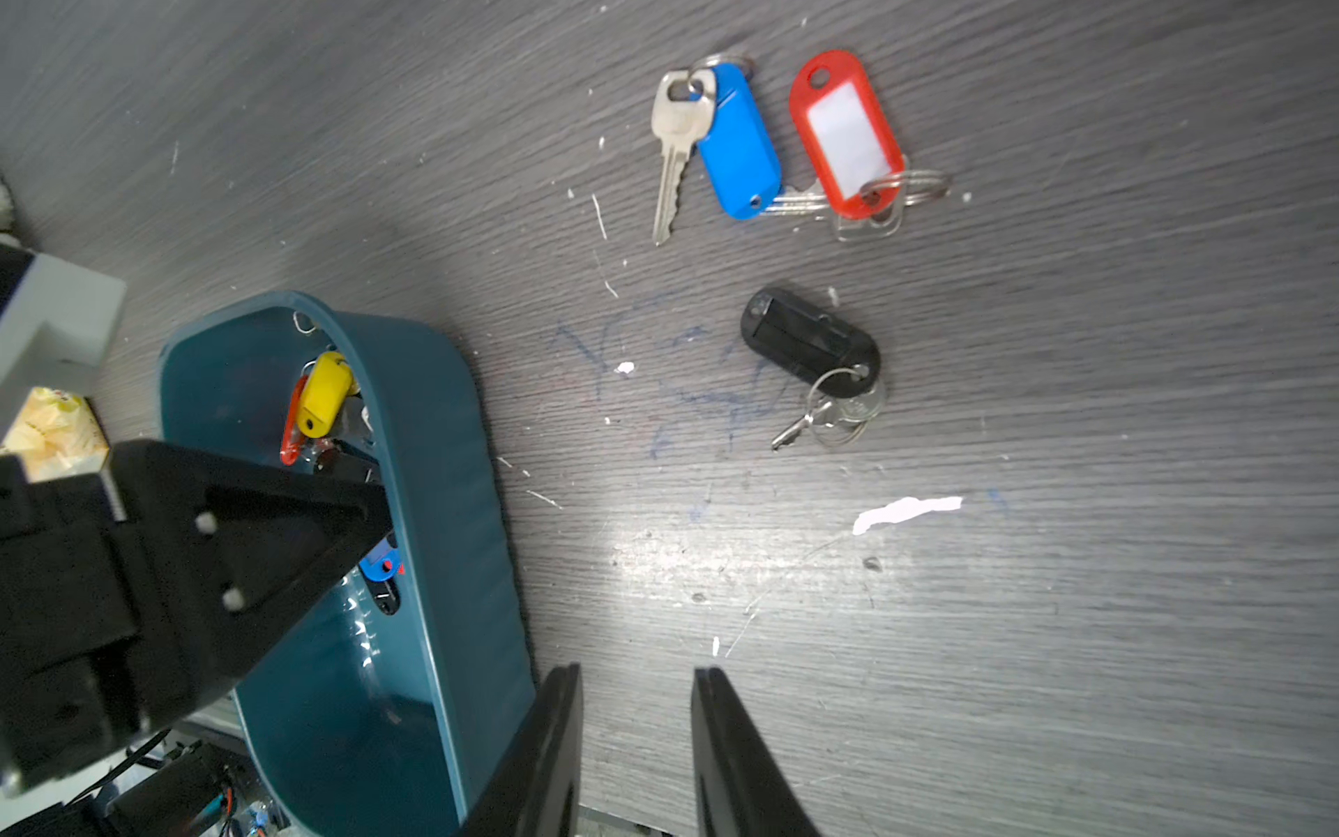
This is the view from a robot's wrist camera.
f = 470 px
Which has the lower depth value, the red-tagged key at (x=844, y=129) or the yellow tag at (x=328, y=388)? Answer: The red-tagged key.
Next: overall length of the red-tagged key at (x=844, y=129). No need to be exact. Answer: 49 millimetres.
What's the range from the camera to the blue tag at (x=736, y=149)? No need to be exact. Answer: 156 millimetres.
